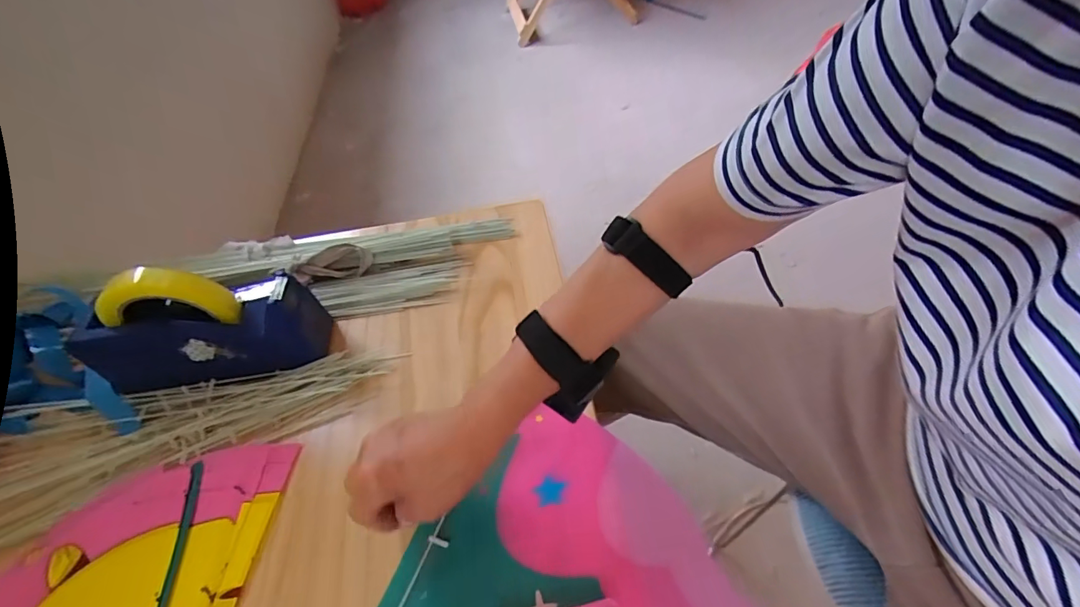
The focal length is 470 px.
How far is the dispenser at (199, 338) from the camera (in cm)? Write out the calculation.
Edges: (66, 350), (327, 311)
Physical size ~ 25.8 cm
Size in pixels = sqrt((327 - 66)**2 + (350 - 311)**2) = 264 px
Distance = focal length * physical size / size in pixels = 470 * 25.8 / 264 = 45.9 cm
